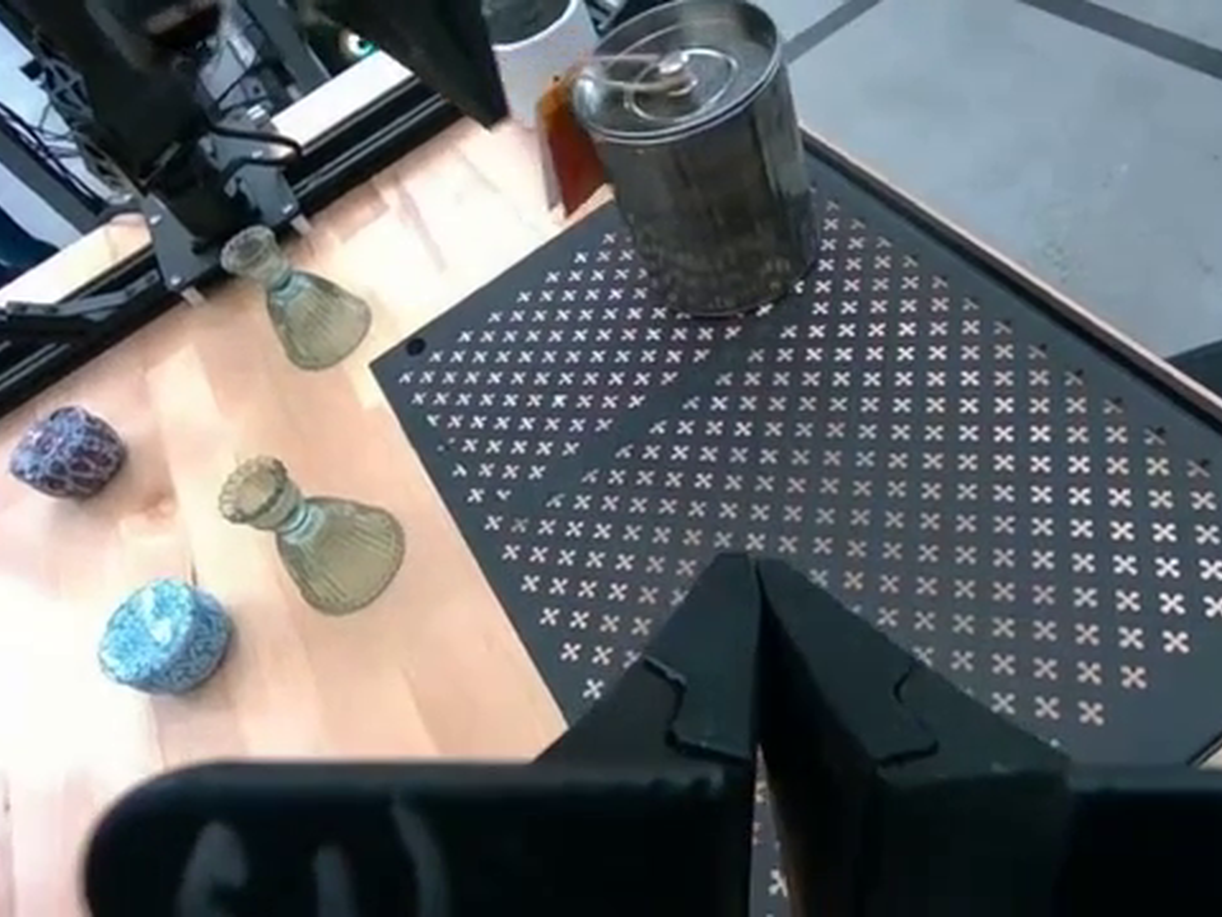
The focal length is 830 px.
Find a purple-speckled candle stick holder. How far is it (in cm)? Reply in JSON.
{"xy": [70, 447], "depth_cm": 57.0}
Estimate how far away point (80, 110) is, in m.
0.57
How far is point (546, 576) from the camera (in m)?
0.30
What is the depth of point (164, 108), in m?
0.59
